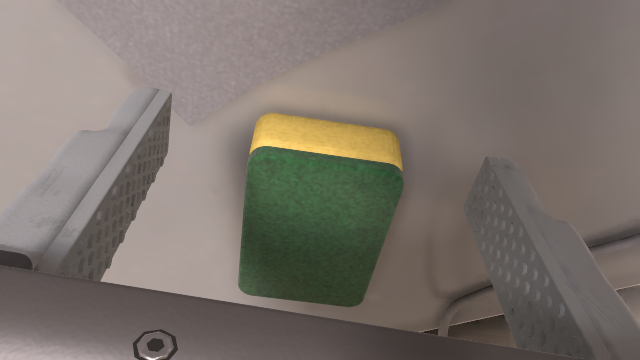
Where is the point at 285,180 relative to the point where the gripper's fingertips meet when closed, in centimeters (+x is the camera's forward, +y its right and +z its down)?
(5.8, -1.6, 0.8)

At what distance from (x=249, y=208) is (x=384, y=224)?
59mm

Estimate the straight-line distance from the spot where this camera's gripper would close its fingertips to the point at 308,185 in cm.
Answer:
6.1

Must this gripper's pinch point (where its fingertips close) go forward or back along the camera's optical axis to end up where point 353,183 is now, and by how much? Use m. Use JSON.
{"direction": "forward", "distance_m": 0.058}

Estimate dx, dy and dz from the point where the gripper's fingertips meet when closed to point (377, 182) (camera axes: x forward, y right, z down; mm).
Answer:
(57, 21, 9)

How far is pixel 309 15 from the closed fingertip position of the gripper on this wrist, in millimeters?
70

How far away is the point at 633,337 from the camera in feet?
0.315

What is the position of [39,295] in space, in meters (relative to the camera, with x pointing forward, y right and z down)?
(0.060, -0.033, 0.013)

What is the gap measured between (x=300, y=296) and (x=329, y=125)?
0.093 meters

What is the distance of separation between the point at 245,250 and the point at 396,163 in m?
0.082

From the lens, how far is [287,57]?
0.208 meters

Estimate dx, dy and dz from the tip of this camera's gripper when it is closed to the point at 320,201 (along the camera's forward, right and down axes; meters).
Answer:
(0.066, -0.002, 0.017)

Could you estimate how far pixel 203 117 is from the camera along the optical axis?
22.9 cm

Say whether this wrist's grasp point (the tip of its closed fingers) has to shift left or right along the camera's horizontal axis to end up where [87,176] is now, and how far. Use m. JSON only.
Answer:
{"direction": "left", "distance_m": 0.047}

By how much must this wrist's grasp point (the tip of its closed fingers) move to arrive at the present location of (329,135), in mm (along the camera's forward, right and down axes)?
(66, 2, -11)

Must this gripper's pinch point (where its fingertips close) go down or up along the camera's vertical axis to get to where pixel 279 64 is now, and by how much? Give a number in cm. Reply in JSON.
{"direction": "up", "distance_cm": 3.9}

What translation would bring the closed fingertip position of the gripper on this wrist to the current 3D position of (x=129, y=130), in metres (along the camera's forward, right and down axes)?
(-0.033, -0.046, -0.004)

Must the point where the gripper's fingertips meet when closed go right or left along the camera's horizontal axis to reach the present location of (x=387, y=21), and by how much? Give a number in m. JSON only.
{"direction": "right", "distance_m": 0.024}

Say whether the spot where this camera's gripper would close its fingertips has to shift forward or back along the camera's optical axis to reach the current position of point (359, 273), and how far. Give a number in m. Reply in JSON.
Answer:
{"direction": "forward", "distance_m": 0.097}

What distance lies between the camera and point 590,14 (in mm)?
193
